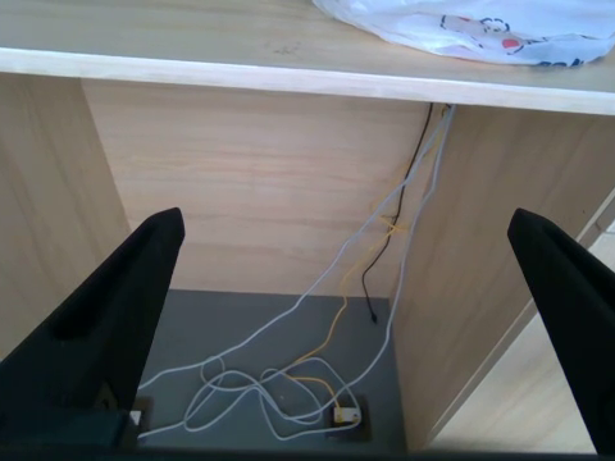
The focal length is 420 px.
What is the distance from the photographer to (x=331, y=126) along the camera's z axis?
3.013 ft

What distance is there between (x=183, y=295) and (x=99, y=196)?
1.447 feet

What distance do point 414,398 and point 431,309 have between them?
0.801 feet

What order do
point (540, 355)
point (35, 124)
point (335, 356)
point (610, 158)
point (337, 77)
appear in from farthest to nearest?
point (335, 356) → point (35, 124) → point (540, 355) → point (610, 158) → point (337, 77)

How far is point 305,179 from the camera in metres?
1.019

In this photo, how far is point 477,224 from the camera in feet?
2.404

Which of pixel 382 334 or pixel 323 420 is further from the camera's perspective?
pixel 382 334

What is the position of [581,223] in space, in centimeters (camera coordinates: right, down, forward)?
(30.5, -0.7, 47.5)

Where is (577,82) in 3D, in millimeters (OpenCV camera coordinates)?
(214, -117, 340)

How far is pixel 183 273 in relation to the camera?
1.272m

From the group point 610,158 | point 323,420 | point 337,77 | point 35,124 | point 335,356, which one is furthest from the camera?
point 335,356

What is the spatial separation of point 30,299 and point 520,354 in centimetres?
79.9

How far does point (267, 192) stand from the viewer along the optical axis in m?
1.048

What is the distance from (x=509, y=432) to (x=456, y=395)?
0.179m

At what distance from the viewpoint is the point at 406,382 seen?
1.087m

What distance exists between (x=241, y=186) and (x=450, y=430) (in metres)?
0.693

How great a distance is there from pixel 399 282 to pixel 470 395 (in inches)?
19.31

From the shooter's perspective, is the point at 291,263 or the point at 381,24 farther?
the point at 291,263

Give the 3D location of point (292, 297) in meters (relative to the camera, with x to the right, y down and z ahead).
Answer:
(-0.041, 0.208, 1.315)

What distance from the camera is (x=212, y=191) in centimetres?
104.9

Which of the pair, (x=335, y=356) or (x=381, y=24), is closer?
(x=381, y=24)

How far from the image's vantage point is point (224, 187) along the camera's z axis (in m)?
1.042

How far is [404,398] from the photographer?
1.106 meters
